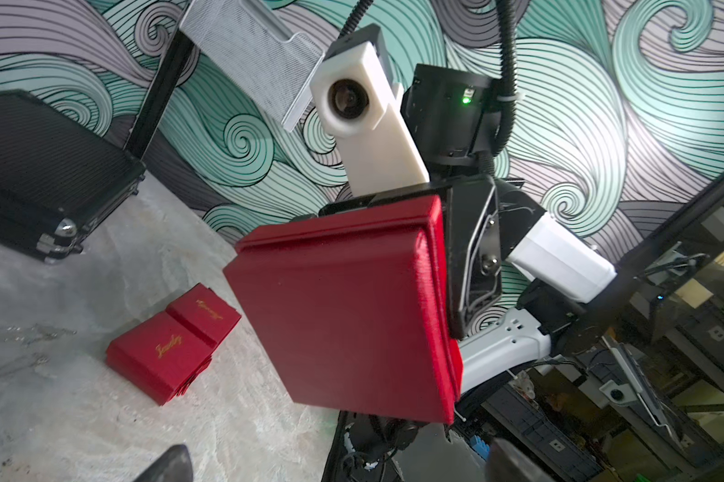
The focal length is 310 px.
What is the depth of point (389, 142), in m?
0.17
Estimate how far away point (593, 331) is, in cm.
38.3
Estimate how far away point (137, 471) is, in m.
0.29
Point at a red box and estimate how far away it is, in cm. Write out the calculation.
Pixel: (156, 355)
Edges: (128, 331), (192, 380)
Apparent span = sqrt((192 - 128)^2 + (380 - 331)^2) = 81 px
True span ≈ 9.0 cm
Distance = focal length * true span / apparent span = 310 * 9.0 / 81 = 34.4 cm
